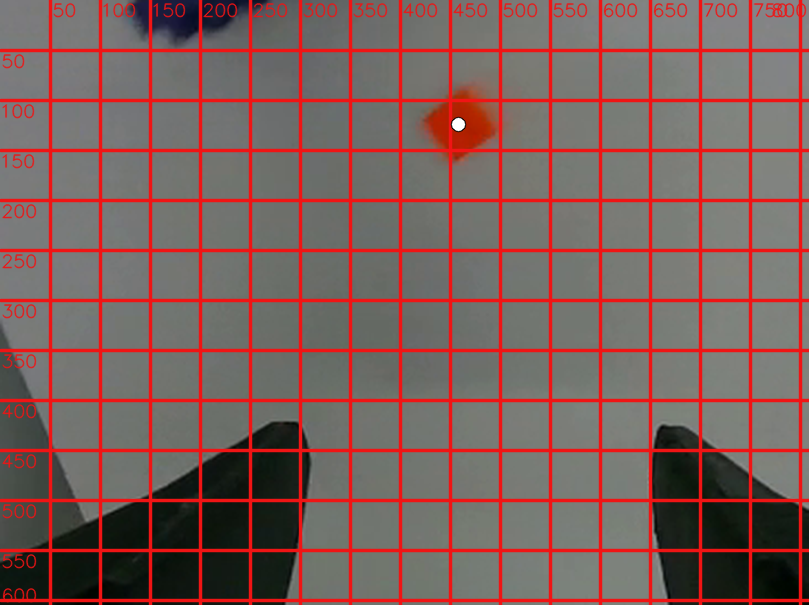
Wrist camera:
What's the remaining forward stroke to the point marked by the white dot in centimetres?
12.3 centimetres
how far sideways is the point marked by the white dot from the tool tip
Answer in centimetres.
left 0.9 centimetres
